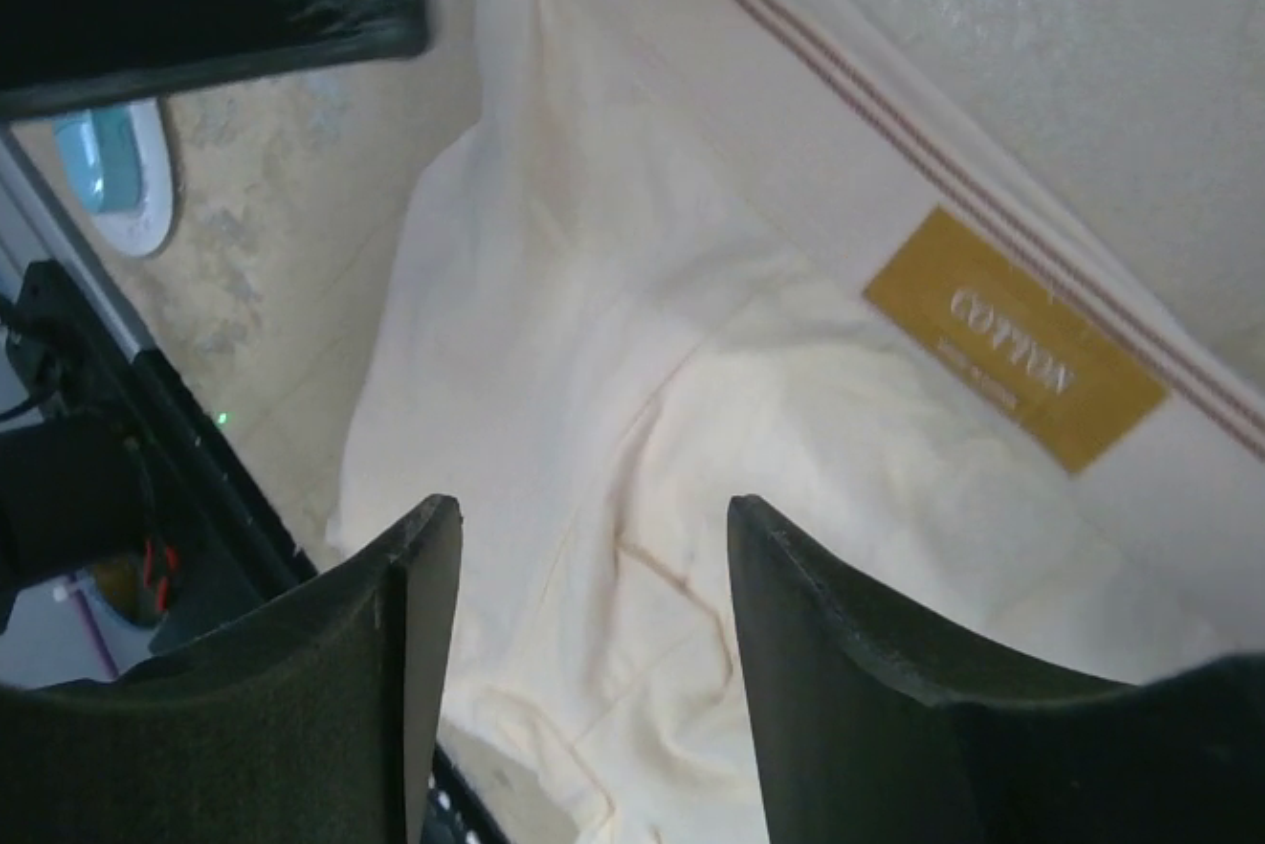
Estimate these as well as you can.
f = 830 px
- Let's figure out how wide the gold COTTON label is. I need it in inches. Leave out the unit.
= 0.9
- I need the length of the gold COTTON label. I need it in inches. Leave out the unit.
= 2.3
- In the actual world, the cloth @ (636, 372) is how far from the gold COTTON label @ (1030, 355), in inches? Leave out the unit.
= 3.7
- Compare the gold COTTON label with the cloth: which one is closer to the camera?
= gold COTTON label
